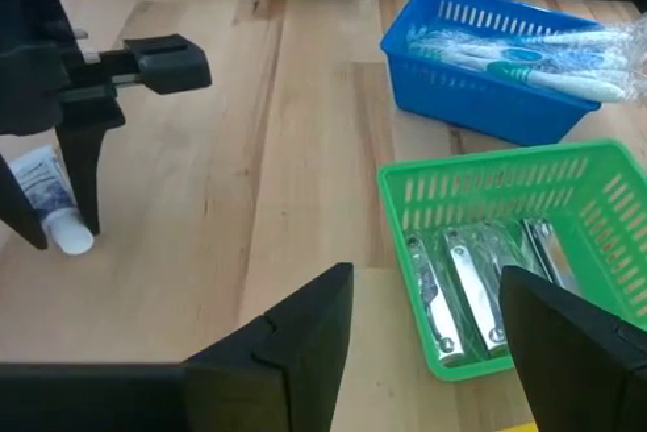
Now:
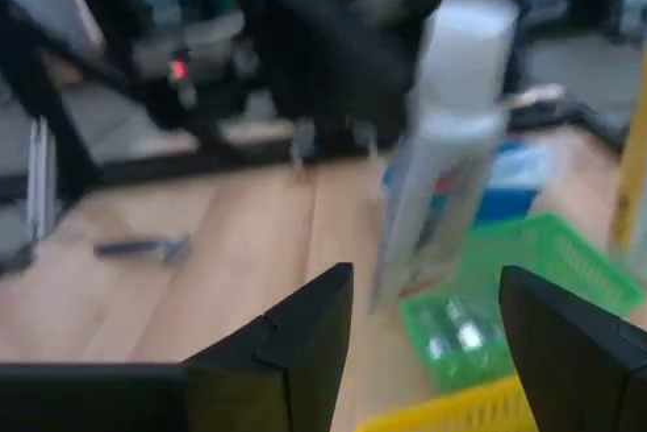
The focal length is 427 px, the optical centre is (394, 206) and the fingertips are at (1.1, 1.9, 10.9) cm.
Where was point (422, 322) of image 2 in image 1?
[416, 262]
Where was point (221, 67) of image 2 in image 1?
out of view
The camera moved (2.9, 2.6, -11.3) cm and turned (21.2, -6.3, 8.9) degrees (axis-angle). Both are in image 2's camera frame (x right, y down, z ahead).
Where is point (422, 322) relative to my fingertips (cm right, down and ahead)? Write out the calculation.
In image 1: (416, 262)
Lens distortion: small
With the camera's turn undone = (416, 262) rotated by (-21.2, 6.3, -8.9) degrees = (493, 432)
Disparity in y = 432 - 322 = 110 px
Pixels from centre = 432 - 206 = 226 px
Depth = (focal length × move down - pixels from centre × move ahead) / disparity = (427 × 2.6 - 226 × (-11.3)) / 110 = (1110.2 - (-2553.8)) / 110 = 3664 / 110 = 33.3 cm
Right of the camera = (x - centre x) × depth / focal length = (422 - 394) × 33.3 / 427 = 2.2 cm
Down from the camera = (y - centre y) × depth / focal length = (322 - 206) × 33.3 / 427 = 9.0 cm
Offset = (right, down, depth) - fingertips = (2.2, 9.0, 33.3) - (1.1, 1.9, 10.9) = (1.1, 7.1, 22.4) cm
Is that point where the fingertips would close? no
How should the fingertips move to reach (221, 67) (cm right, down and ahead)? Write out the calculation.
In image 1: out of view, so can't triangulate
Estimated depth ≈ 15.8 cm
Right of the camera = (x - centre x) × depth / focal length = (221 - 394) × 15.8 / 427 = -6.4 cm
Down from the camera = (y - centre y) × depth / focal length = (67 - 206) × 15.8 / 427 = -5.1 cm
Offset = (right, down, depth) - fingertips = (-6.4, -5.1, 15.8) - (1.1, 1.9, 10.9) = (-7.5, -7.0, 4.9) cm
Is that point where the fingertips would close? no
